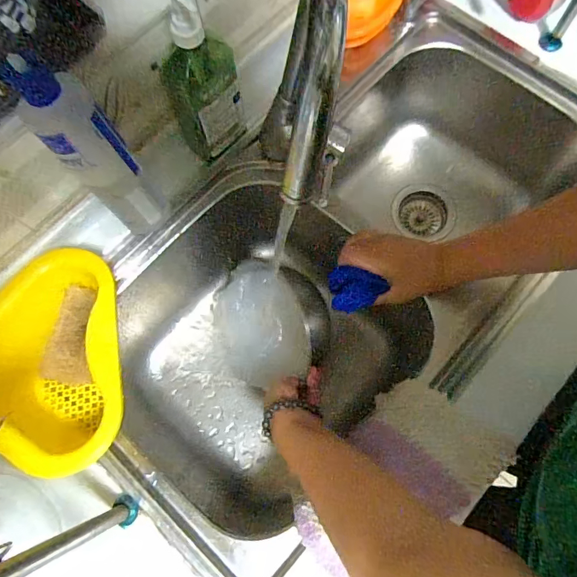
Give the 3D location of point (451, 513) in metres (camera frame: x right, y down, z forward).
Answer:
(0.168, 0.231, 0.415)

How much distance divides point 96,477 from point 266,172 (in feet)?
1.369

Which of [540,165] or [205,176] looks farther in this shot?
[540,165]

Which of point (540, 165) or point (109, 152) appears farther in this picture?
point (540, 165)

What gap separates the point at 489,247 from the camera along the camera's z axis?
1.393 feet

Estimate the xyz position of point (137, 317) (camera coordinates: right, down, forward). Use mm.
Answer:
(-236, 45, 652)

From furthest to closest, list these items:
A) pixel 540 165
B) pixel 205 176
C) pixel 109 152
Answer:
pixel 540 165 > pixel 205 176 > pixel 109 152

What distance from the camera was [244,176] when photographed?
0.560m

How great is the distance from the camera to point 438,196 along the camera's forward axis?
742 mm

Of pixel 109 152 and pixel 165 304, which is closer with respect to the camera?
pixel 109 152

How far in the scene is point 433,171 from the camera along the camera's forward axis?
29.04 inches

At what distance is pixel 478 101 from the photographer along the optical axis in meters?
0.659

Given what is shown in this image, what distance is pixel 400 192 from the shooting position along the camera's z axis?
29.94 inches

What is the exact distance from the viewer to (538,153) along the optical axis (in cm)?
64.1

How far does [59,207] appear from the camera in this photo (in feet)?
1.617

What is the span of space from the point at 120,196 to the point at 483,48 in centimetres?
54.7

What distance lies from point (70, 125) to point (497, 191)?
0.632 meters

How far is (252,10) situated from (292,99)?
0.180 metres

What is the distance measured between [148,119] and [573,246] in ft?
1.603

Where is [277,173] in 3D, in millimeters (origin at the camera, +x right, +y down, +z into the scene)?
(-15, -154, 560)

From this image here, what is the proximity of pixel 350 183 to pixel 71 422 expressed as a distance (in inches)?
23.14

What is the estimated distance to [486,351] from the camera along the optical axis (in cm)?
46.6

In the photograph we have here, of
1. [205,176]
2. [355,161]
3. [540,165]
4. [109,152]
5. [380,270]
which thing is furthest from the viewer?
[355,161]
